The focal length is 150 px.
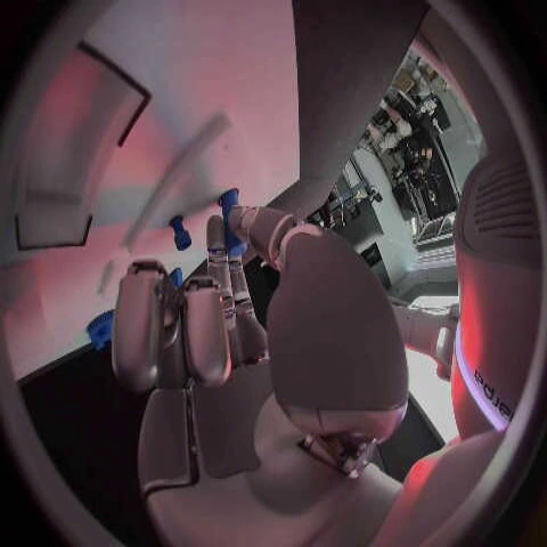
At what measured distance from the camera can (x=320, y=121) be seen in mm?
122

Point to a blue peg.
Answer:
[229, 205]

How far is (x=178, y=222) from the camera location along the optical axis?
0.346ft

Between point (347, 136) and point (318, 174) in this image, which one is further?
point (318, 174)

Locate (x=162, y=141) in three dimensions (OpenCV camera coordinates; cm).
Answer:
(-5.3, -5.2, 5.4)

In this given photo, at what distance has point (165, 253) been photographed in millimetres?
138

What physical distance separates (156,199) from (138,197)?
13mm

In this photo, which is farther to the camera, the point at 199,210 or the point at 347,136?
the point at 347,136

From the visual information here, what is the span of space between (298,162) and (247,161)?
8.2 cm

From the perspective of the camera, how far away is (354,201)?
4.308ft

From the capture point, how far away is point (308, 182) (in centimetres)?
26.5

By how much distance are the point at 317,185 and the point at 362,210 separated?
131.5 centimetres

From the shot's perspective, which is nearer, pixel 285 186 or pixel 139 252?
pixel 139 252

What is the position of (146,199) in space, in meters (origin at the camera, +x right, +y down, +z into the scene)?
(-0.076, -0.036, 0.073)

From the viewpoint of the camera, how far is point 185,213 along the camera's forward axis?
11.0 cm

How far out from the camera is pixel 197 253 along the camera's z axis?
0.683 feet

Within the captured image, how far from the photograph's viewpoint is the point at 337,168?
0.277 m
